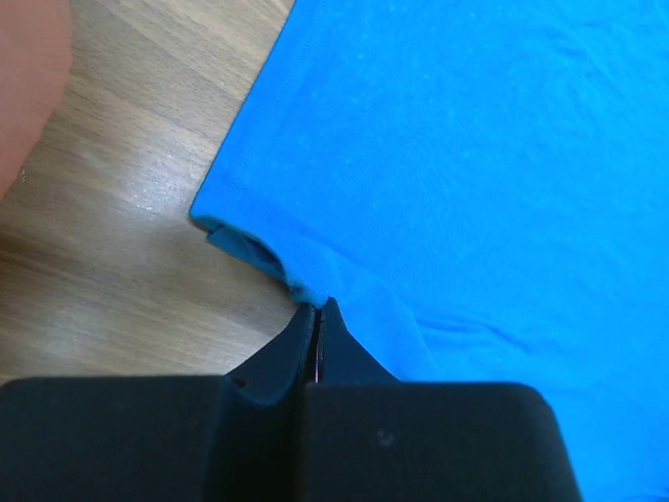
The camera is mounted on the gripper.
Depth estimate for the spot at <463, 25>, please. 0.256 metres
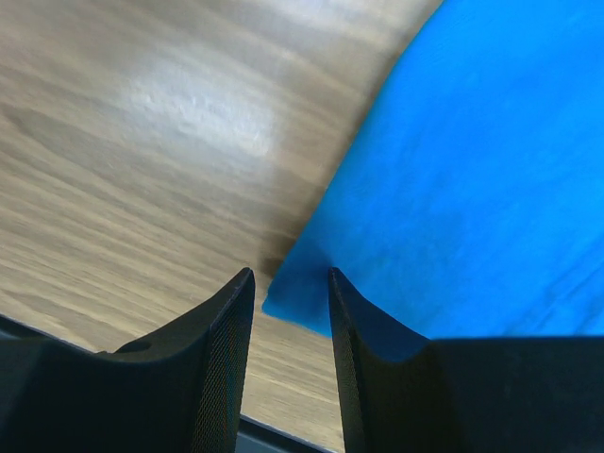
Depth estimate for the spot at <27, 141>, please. 0.148 metres
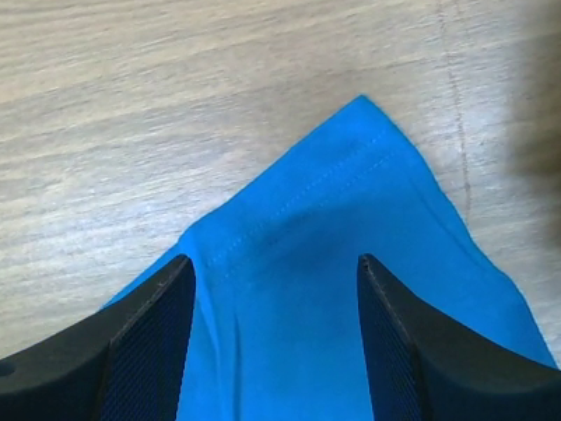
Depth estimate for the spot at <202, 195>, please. 0.189 metres
